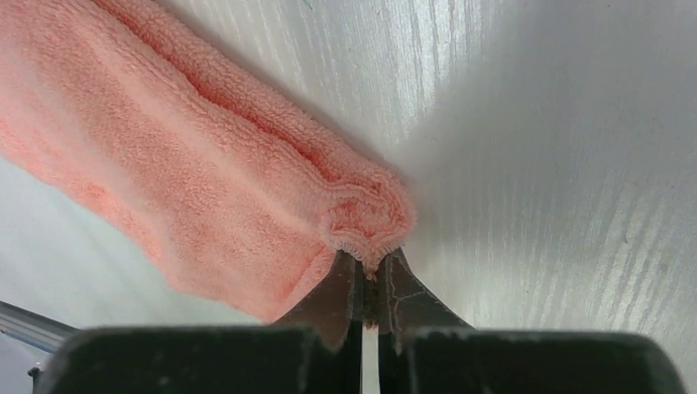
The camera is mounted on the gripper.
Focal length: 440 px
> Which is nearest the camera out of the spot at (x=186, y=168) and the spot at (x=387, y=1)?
The spot at (x=387, y=1)
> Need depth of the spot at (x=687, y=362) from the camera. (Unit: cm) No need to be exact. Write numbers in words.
Fourteen centimetres
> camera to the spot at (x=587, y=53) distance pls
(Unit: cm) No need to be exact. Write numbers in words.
Nine centimetres
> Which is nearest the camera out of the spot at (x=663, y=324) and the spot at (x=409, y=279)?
The spot at (x=409, y=279)
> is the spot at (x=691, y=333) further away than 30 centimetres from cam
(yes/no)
No
